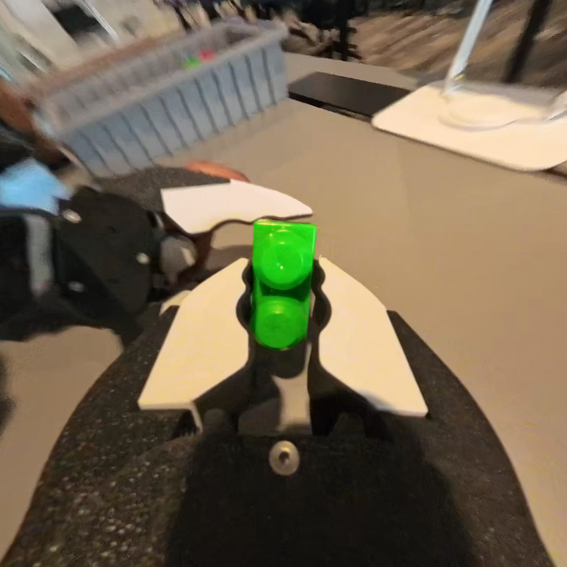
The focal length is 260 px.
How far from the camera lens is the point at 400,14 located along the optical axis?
3.20m

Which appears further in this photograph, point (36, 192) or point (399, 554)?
point (36, 192)

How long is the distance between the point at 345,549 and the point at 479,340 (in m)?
0.19

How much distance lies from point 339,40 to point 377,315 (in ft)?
9.20

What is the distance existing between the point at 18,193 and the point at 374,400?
2.421 feet

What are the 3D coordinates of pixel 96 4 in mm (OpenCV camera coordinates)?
(-3330, -4972, 4433)

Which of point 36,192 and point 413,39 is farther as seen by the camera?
point 413,39

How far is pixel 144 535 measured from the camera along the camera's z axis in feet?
0.14

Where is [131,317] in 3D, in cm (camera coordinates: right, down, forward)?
(-9.6, 2.1, 16.3)

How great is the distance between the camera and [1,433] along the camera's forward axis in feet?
0.73

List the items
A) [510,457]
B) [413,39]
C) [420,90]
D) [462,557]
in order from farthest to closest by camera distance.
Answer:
1. [413,39]
2. [420,90]
3. [510,457]
4. [462,557]

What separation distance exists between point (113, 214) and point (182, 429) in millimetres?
132

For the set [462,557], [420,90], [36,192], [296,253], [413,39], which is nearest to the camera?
[462,557]

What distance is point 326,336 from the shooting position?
83mm

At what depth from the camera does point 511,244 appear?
21.9cm

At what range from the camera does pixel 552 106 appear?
12.15 inches

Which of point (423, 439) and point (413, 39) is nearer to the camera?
point (423, 439)

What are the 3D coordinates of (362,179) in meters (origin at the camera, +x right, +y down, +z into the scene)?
(0.095, -0.127, 0.310)

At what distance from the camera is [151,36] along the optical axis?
1342 mm

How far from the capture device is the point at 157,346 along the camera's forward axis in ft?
0.25

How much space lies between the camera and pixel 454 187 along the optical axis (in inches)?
10.63

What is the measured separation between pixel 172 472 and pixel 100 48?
221.5 cm

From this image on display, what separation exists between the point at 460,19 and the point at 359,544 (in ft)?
14.14
